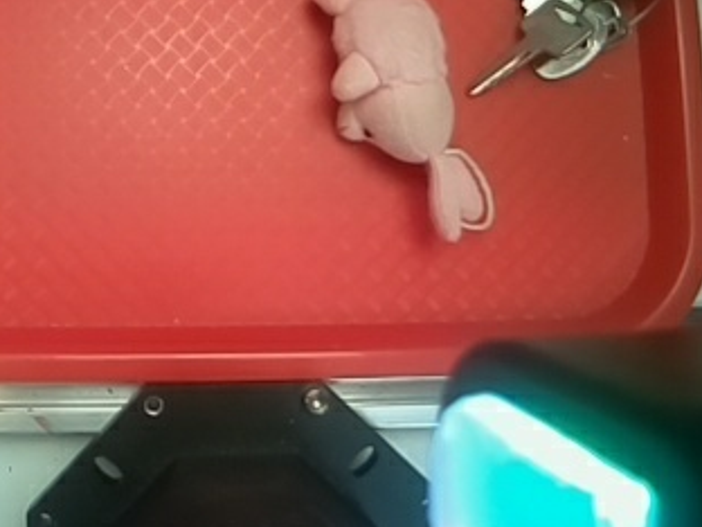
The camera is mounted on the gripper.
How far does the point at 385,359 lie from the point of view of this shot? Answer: 11 inches
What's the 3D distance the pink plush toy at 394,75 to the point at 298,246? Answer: 3 inches
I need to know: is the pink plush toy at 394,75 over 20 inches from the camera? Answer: No
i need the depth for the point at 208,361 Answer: 11 inches
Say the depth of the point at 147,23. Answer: 11 inches
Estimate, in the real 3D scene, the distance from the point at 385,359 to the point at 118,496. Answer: 4 inches
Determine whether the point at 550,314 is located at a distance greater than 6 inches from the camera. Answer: Yes
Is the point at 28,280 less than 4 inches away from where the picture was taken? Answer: No
